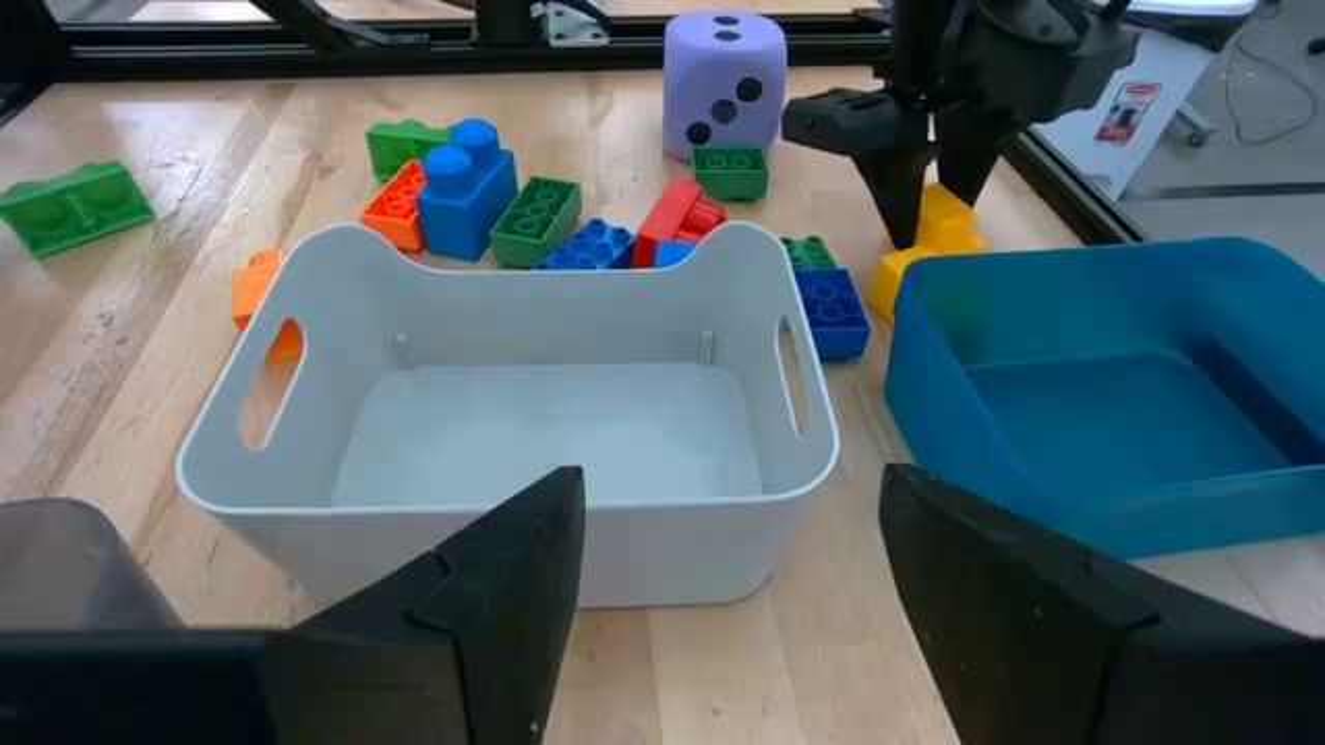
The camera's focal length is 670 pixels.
[request] Express the location of the purple die relative to the camera as a 3D vector in inches, with the axes being x right, y down, z forward.
[reply] (1.5, -8.1, 16.4)
